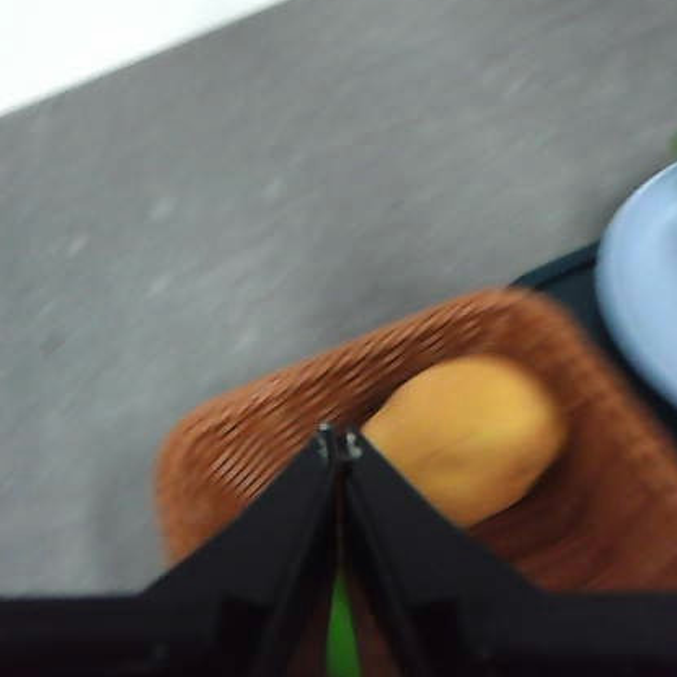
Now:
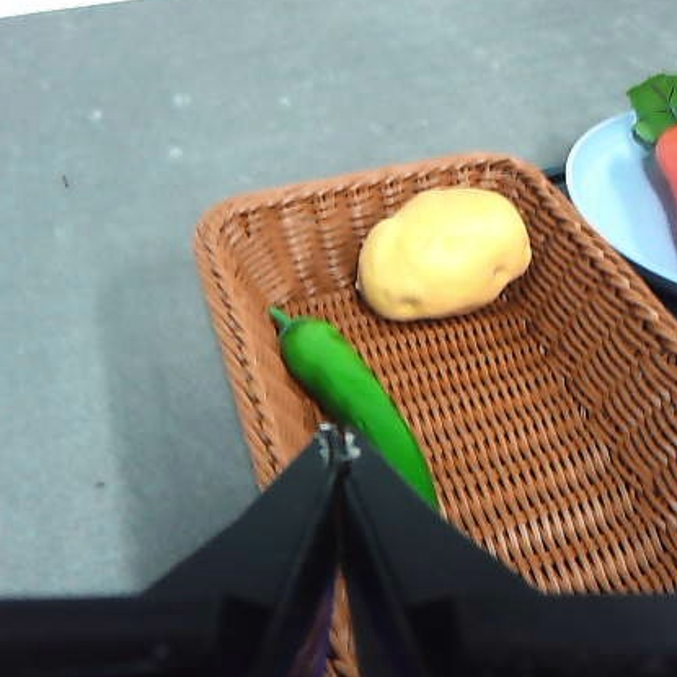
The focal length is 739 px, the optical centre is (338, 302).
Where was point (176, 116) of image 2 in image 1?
[158, 233]
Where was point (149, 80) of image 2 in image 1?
[127, 187]
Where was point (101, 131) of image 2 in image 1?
[82, 267]
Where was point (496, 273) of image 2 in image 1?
[509, 474]
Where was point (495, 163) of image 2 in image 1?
[498, 309]
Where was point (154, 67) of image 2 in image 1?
[132, 167]
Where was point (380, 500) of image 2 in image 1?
on the gripper
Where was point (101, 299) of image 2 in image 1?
[92, 507]
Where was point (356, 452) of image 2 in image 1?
on the gripper
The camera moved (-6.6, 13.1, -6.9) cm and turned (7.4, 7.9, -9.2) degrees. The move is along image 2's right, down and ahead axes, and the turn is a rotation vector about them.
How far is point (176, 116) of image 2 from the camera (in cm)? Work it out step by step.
Same point in image 1: (158, 233)
Lens distortion: small
Corrected for the turn = (158, 233) rotated by (-7.4, -7.9, 9.2) degrees = (54, 290)
Disparity in y = 290 - 116 = 174 px
Pixels from centre = 290 - 302 = -12 px
Depth = (focal length × move down - pixels from centre × move ahead) / disparity = (739 × 13.1 - (-12) × (-6.9)) / 174 = (9680.9 - 82.8) / 174 = 9598.1 / 174 = 55.2 cm
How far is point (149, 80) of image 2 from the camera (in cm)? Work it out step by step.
Same point in image 1: (127, 187)
Lens distortion: small
Corrected for the turn = (127, 187) rotated by (-7.4, -7.9, 9.2) degrees = (31, 238)
Disparity in y = 238 - 80 = 158 px
Pixels from centre = 238 - 302 = -64 px
Depth = (focal length × move down - pixels from centre × move ahead) / disparity = (739 × 13.1 - (-64) × (-6.9)) / 158 = (9680.9 - 441.6) / 158 = 9239.3 / 158 = 58.5 cm
